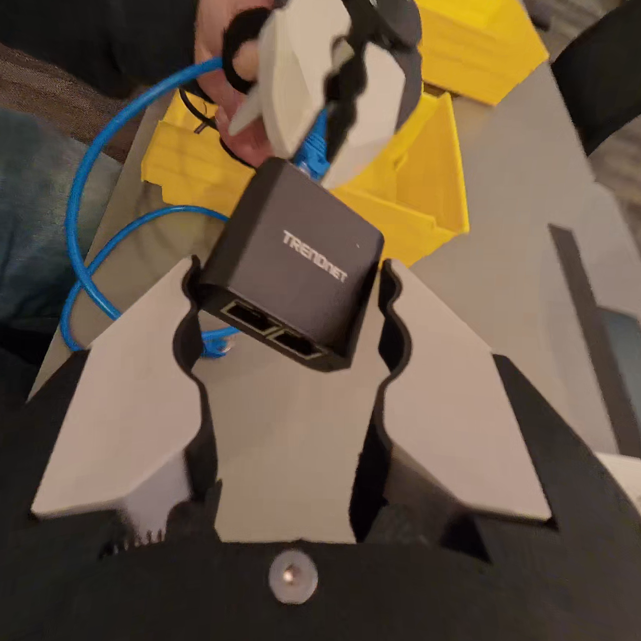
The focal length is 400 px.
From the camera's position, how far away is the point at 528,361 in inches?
18.95

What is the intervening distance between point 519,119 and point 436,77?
0.600ft

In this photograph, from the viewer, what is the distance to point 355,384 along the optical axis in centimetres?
38.3

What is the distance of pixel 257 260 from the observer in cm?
11.0

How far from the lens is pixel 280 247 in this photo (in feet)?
0.379

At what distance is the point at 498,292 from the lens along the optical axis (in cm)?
51.3

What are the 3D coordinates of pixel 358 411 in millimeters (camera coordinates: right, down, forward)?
(33, 81, 373)

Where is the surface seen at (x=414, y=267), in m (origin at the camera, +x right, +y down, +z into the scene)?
(0.109, -0.064, 0.478)

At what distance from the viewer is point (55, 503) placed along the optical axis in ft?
0.196

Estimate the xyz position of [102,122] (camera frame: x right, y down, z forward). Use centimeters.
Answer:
(-71.5, -65.0, 123.2)

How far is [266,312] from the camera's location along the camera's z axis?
0.109 metres

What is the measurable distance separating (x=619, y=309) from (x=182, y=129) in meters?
0.611

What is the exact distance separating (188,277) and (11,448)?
62mm

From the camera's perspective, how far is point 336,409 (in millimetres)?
365

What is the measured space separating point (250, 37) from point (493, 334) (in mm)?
412

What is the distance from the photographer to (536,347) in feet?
1.628
